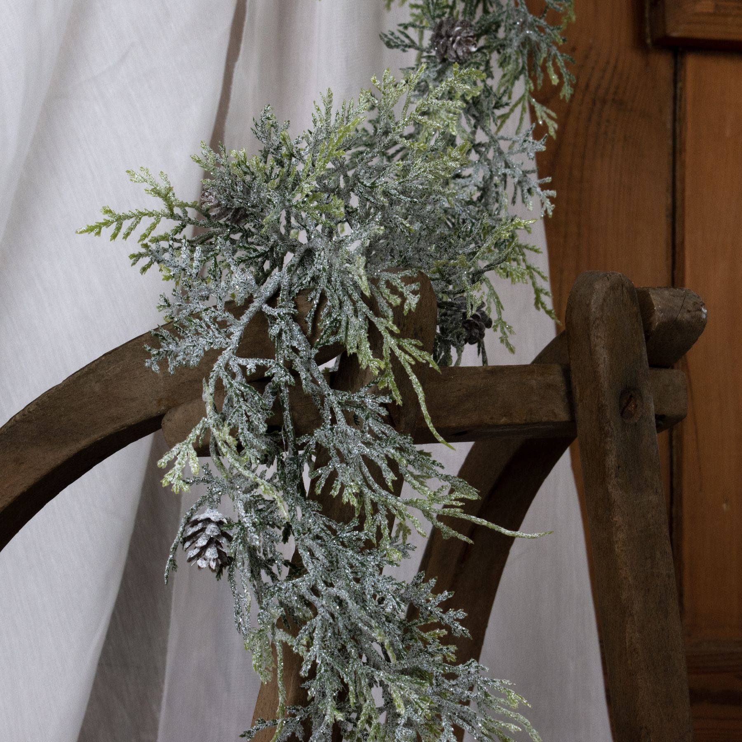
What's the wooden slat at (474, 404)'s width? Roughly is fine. 4 cm.
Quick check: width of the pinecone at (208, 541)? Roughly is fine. 2 cm.
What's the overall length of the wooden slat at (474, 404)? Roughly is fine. 28 cm.
